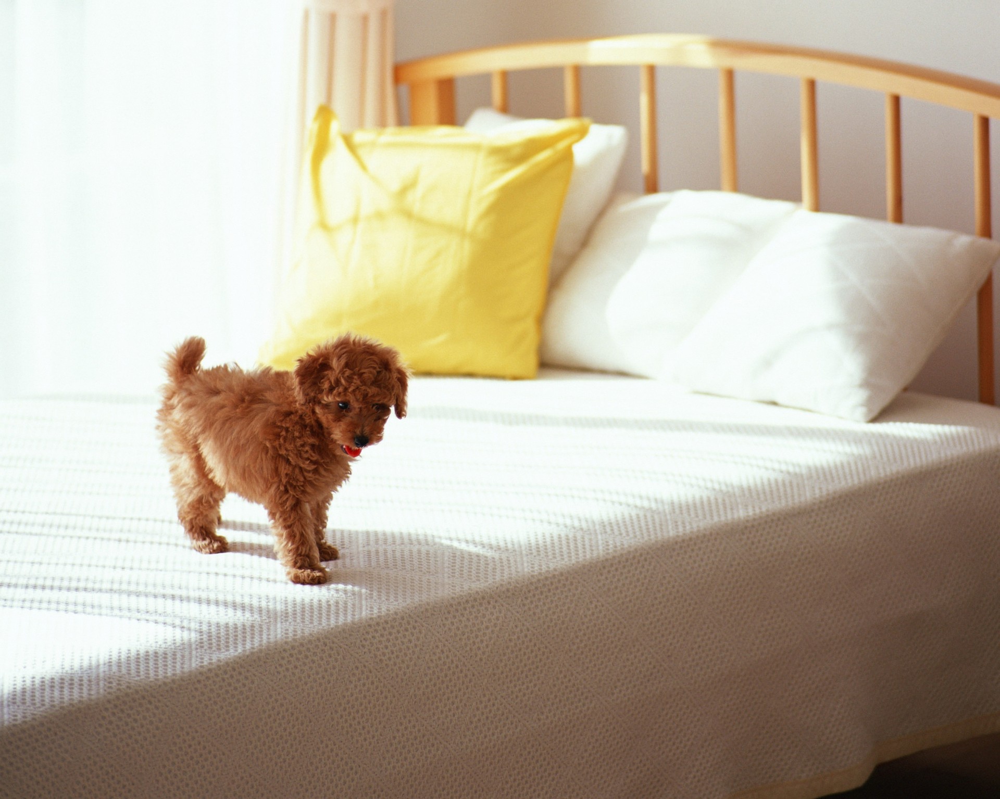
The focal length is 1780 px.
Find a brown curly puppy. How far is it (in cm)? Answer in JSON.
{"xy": [275, 440], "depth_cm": 177.8}
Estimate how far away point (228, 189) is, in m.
3.18
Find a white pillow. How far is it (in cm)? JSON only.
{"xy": [652, 277], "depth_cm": 259.9}
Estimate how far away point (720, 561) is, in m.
1.93
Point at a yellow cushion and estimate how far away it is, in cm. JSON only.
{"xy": [425, 245], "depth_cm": 264.1}
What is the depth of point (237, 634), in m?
1.70
